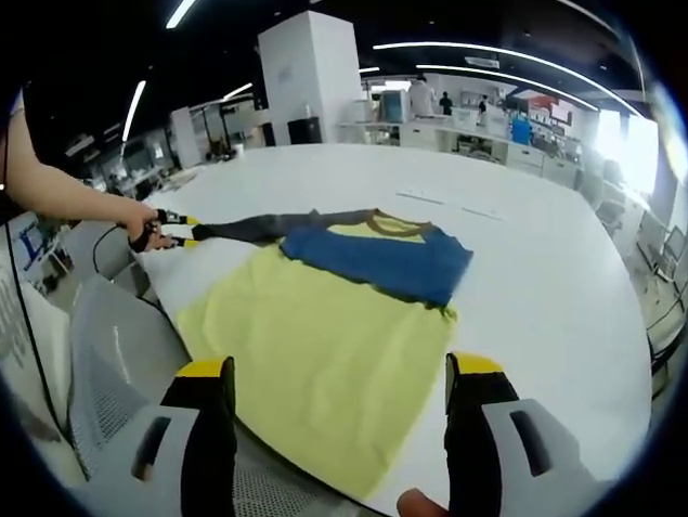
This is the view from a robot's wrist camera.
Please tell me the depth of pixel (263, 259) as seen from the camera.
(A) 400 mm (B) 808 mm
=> A
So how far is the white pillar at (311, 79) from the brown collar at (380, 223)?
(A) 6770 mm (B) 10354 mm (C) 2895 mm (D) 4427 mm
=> C
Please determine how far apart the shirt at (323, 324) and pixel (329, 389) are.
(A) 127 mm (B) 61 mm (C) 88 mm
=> C
